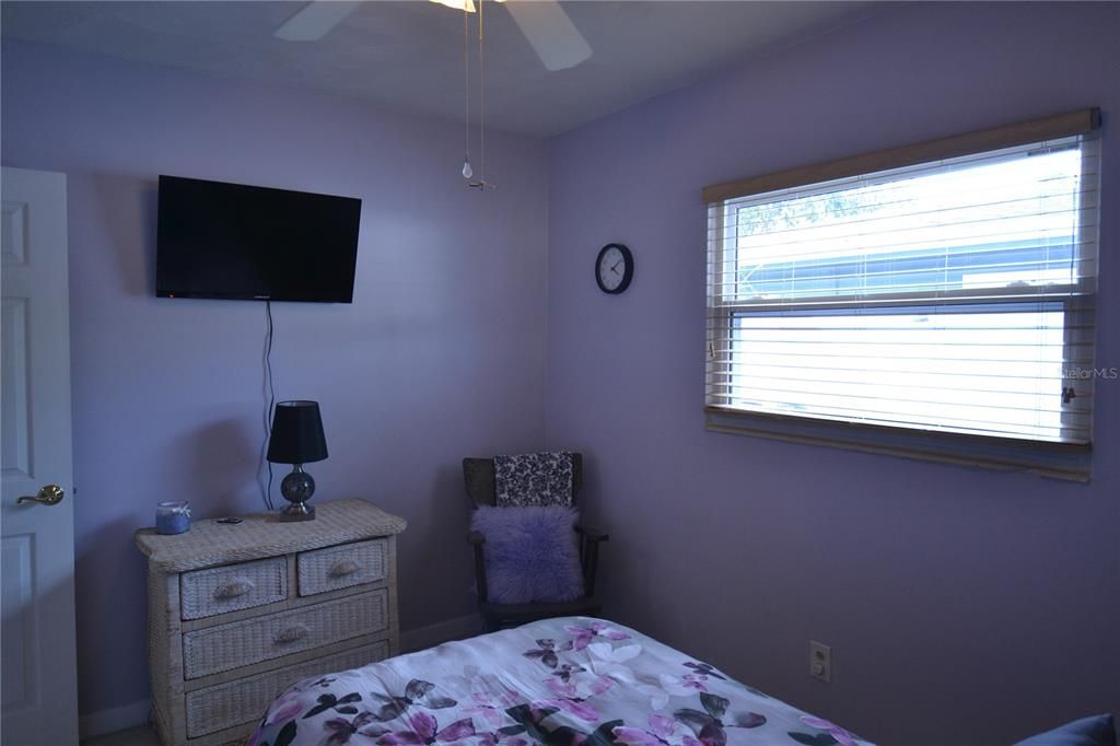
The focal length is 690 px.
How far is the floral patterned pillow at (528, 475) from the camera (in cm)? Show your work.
Edges: (494, 479), (573, 479)
Physical span ≈ 39.3 cm
Apparent span = 573 - 494 = 79 px
Distance = focal length × physical span / apparent span = 690 × 39.3 / 79 = 343.3 cm
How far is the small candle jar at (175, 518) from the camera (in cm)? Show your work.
Edges: (155, 518), (191, 518)
Physical span ≈ 14.1 cm
Apparent span = 191 - 155 = 36 px
Distance = focal length × physical span / apparent span = 690 × 14.1 / 36 = 270.2 cm
